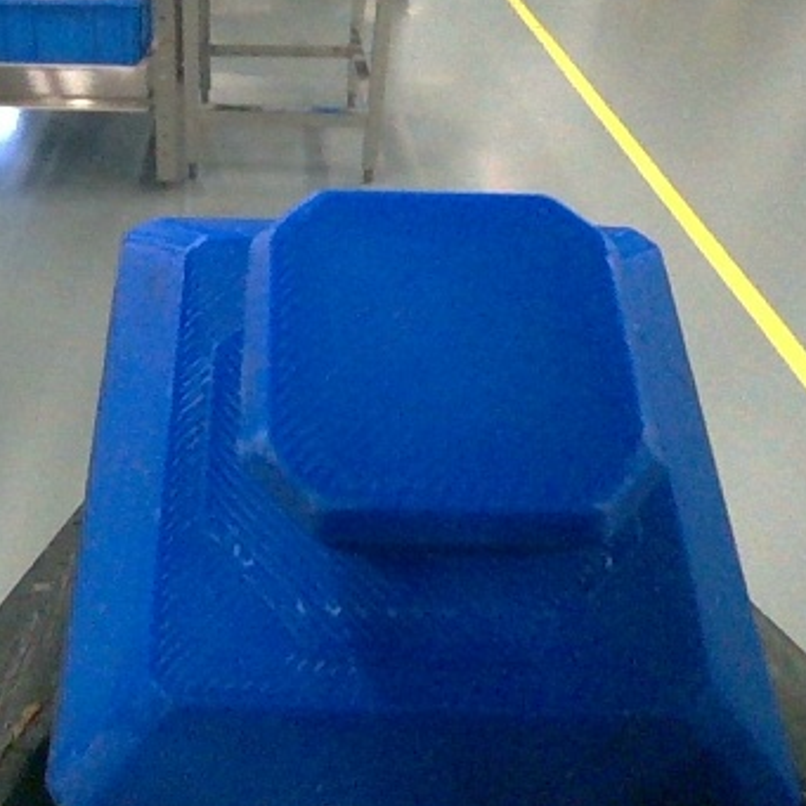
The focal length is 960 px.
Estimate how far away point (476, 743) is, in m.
0.061
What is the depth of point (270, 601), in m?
0.061
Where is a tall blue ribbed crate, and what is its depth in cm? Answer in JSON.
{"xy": [412, 582], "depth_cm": 6.2}
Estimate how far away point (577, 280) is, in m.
0.067
